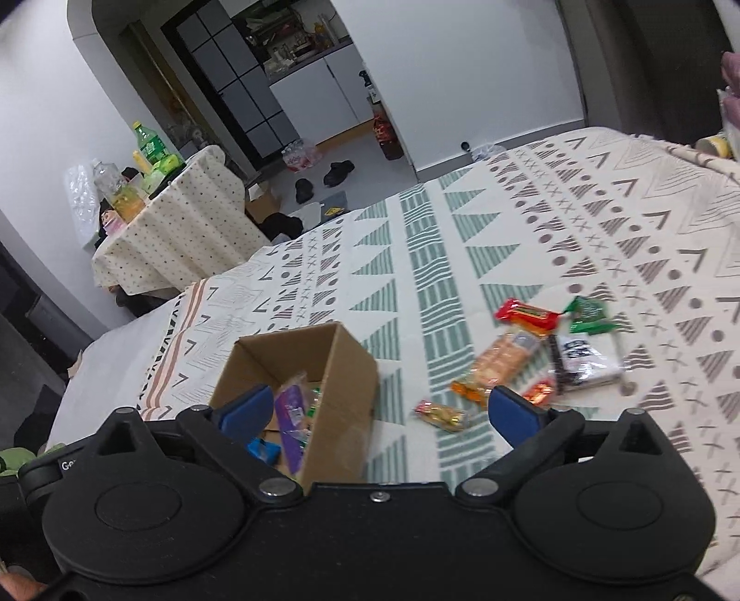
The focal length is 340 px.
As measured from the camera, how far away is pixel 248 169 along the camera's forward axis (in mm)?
3161

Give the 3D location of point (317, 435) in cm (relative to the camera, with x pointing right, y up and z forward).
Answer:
(-5.0, -10.5, 25.8)

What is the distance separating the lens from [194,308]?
770mm

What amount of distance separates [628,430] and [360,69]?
276.9 cm

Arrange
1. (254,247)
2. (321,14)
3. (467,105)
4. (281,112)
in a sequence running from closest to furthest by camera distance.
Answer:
(254,247) → (467,105) → (321,14) → (281,112)

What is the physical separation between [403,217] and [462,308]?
265mm

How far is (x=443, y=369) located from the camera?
1.202 ft

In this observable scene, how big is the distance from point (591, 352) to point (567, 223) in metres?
0.230

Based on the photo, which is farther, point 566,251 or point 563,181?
point 563,181

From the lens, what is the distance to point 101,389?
752mm

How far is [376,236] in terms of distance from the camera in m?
0.612

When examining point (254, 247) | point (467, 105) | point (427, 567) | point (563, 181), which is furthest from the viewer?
point (467, 105)

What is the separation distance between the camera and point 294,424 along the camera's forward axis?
0.345 m

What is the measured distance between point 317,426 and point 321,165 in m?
2.429

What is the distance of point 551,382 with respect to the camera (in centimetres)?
27.6

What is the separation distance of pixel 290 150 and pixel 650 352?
2.677 meters

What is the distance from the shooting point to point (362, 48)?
1.139 m

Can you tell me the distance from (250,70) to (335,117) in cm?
106.3

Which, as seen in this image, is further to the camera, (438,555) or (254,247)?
(254,247)

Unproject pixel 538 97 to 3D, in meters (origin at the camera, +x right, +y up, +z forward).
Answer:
(0.743, 0.961, 1.272)

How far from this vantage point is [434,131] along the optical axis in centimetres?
143.2

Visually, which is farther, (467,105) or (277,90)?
(277,90)

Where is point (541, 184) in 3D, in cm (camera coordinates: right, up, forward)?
(26.1, 19.2, 48.8)
